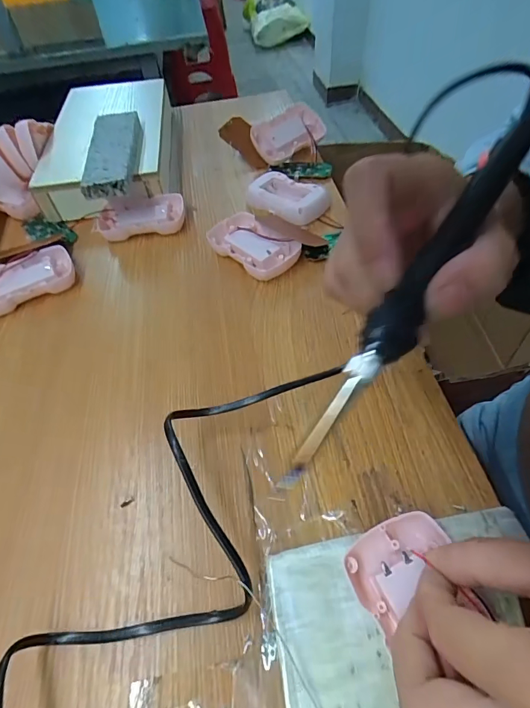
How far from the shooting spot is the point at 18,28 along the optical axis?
0.844 meters

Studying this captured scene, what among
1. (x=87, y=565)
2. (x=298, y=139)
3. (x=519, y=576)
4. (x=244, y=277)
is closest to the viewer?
(x=519, y=576)

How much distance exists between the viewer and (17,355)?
0.328 metres

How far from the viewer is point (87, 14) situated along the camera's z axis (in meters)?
0.805

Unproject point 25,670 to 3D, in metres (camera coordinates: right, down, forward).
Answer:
(-0.120, 0.158, 0.196)

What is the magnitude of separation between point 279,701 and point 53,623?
12.0 centimetres

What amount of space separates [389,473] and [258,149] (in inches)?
15.70

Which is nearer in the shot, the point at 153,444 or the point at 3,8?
the point at 153,444

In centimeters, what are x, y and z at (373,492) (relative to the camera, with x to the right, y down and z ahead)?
(6.5, 8.3, 23.4)

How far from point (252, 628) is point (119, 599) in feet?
0.241

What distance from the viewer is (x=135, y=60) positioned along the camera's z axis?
30.79 inches

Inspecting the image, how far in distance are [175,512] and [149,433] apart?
0.060 m

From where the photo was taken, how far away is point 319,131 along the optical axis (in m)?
0.488

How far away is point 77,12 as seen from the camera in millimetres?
789

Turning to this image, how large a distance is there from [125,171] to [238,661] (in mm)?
397

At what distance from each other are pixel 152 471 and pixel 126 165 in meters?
0.301

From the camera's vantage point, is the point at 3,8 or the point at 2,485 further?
the point at 3,8

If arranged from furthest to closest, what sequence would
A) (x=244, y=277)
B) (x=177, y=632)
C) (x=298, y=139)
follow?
(x=298, y=139)
(x=244, y=277)
(x=177, y=632)

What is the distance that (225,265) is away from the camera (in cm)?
37.6

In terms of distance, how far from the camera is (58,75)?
0.811 meters

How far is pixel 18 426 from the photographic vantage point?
287mm

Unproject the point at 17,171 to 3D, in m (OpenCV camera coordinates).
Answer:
(-0.272, -0.200, 0.430)
